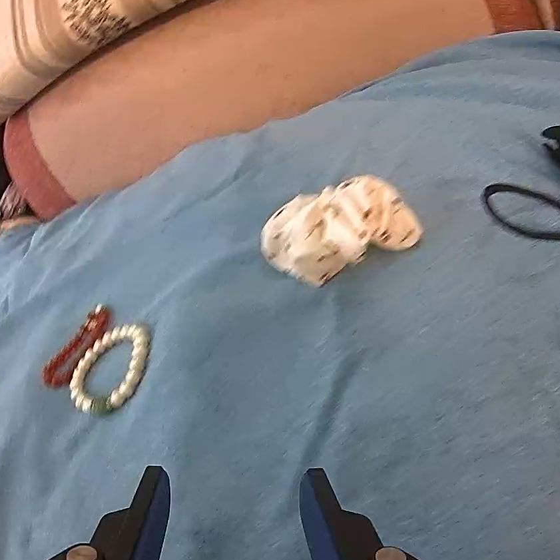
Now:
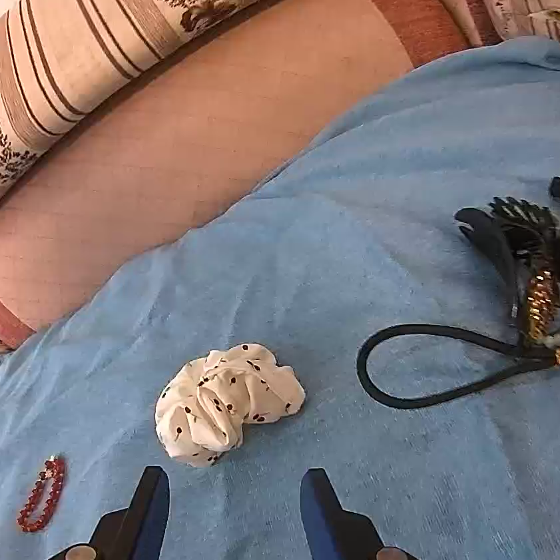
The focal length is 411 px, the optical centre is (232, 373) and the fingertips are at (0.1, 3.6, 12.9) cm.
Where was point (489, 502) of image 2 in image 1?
out of view
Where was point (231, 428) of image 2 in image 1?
[363, 237]
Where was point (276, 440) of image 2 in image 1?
[390, 268]
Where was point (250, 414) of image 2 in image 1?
[378, 231]
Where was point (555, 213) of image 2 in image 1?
out of view
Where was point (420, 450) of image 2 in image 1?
[529, 286]
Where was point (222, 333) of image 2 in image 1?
[321, 187]
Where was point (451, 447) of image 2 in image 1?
[557, 283]
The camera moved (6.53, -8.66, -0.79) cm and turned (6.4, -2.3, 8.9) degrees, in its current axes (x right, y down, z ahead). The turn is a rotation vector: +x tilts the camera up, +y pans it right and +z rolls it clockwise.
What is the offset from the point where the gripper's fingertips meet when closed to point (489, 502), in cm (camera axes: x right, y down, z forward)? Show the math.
Match in image 1: out of view, so can't triangulate
Depth ≈ 14.0 cm
Right of the camera ≈ 10.7 cm
Down from the camera ≈ 5.3 cm
From the fingertips = (right, down, depth) - fingertips = (10.7, 5.3, 14.0) - (0.1, 3.6, 12.9) = (10.6, 1.7, 1.1) cm
Between the fingers? no
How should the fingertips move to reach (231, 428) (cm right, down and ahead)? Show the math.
Match in image 1: (363, 237)
Lens distortion: too large to triangulate
Depth ≈ 20.1 cm
Right of the camera = (x - centre x) * depth / focal length = (231 - 232) * 20.1 / 411 = 0.0 cm
Down from the camera = (y - centre y) * depth / focal length = (428 - 373) * 20.1 / 411 = 2.7 cm
From the fingertips = (right, down, depth) - fingertips = (0.0, 2.7, 20.1) - (0.1, 3.6, 12.9) = (-0.1, -0.9, 7.2) cm
Between the fingers? no
